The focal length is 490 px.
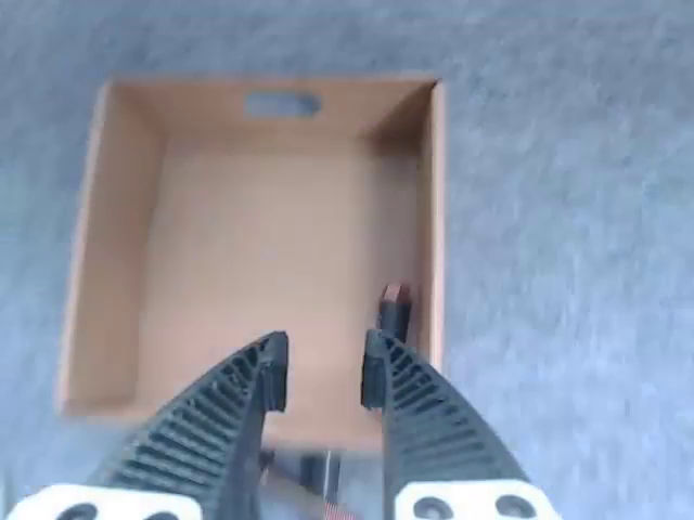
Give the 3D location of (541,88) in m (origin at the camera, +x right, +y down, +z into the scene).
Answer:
(0.120, -0.110, 0.315)

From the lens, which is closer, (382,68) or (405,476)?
(405,476)

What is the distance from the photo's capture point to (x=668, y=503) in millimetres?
263

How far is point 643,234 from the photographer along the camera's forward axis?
290 millimetres

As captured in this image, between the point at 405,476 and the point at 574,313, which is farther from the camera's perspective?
the point at 574,313

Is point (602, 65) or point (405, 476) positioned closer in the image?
point (405, 476)

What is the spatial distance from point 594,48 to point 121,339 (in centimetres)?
34.3

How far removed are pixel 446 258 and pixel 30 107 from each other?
0.32m

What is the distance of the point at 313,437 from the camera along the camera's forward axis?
237 millimetres

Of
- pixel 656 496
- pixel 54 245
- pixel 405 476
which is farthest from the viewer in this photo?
pixel 54 245

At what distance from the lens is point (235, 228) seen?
31.5cm

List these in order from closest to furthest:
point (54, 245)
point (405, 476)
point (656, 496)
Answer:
point (405, 476)
point (656, 496)
point (54, 245)

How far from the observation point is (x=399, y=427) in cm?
9.2

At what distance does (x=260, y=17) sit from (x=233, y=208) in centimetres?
14.3

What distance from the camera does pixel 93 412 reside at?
0.25m

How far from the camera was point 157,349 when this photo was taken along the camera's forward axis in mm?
305

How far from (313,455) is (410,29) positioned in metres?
0.28

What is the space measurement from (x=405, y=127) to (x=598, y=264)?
0.464 feet

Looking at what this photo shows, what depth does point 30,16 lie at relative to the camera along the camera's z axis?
1.223 ft

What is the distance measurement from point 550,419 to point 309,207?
0.622ft

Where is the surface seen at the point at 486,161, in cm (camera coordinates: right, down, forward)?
(8.3, -6.2, 31.0)

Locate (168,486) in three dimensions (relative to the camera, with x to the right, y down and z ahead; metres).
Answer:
(-0.030, 0.036, 0.078)

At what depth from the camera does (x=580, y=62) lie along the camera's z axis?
31.6 cm
